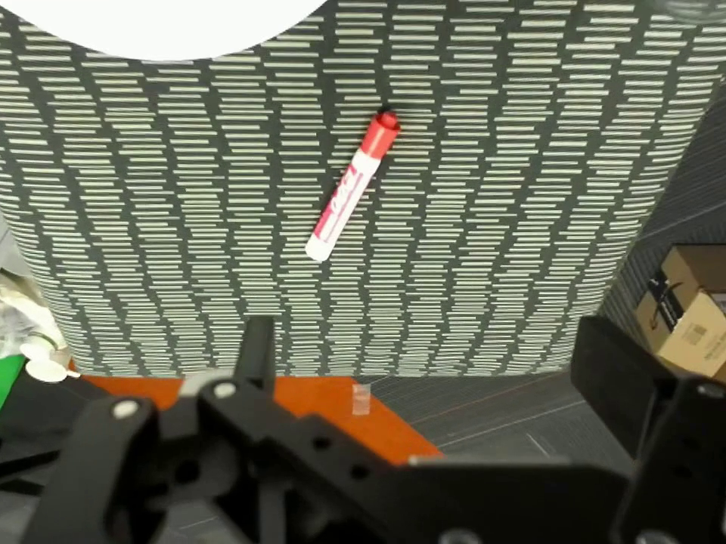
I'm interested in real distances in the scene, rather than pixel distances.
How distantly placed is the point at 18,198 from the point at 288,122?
7.74 inches

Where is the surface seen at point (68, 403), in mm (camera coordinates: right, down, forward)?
(-879, 394, 1591)

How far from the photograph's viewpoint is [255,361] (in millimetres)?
128

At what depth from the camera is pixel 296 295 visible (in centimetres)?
45.1

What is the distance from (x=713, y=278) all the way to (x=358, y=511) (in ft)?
4.19

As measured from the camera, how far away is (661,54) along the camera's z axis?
0.33 m

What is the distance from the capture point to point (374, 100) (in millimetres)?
335

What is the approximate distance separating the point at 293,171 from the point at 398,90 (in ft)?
0.28

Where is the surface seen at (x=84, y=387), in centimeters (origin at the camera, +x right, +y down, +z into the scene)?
(-80.2, 33.5, 153.8)

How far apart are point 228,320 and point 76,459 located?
1.255 feet

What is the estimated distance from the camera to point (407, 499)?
77 millimetres

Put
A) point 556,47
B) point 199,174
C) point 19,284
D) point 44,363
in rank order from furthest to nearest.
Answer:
1. point 44,363
2. point 19,284
3. point 199,174
4. point 556,47

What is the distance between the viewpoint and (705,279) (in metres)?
1.15

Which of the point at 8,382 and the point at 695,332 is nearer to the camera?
the point at 695,332

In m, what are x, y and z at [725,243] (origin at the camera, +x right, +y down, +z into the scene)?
(0.755, -0.059, 1.230)

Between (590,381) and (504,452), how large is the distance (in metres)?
1.81

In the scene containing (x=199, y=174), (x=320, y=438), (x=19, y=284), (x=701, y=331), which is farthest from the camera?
(x=701, y=331)

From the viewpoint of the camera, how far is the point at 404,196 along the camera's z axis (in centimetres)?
38.7

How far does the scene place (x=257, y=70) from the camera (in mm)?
316

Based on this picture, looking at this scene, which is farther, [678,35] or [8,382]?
[8,382]

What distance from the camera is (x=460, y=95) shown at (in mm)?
337

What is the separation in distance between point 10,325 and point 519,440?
4.772ft

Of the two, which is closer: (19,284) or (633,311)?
(19,284)
